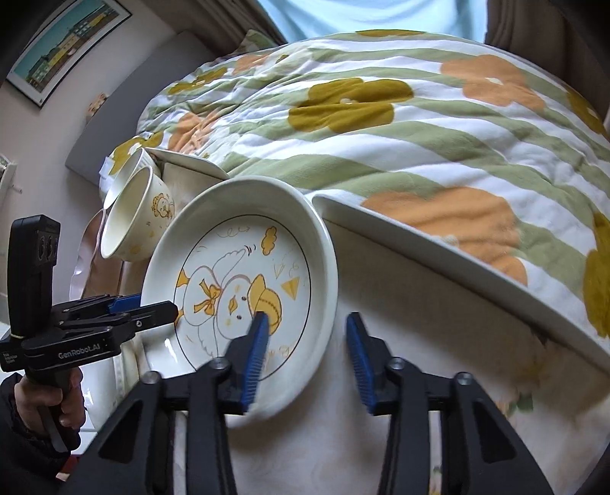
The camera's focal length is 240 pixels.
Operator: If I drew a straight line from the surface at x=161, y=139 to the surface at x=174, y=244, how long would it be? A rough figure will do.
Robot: 85 centimetres
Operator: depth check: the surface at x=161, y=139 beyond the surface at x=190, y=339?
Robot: yes
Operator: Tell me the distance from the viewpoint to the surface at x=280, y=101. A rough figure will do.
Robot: 55 centimetres
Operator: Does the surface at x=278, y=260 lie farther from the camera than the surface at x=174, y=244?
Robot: no
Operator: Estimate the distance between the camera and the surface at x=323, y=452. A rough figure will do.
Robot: 10 centimetres
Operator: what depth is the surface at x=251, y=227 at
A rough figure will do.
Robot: 17 centimetres
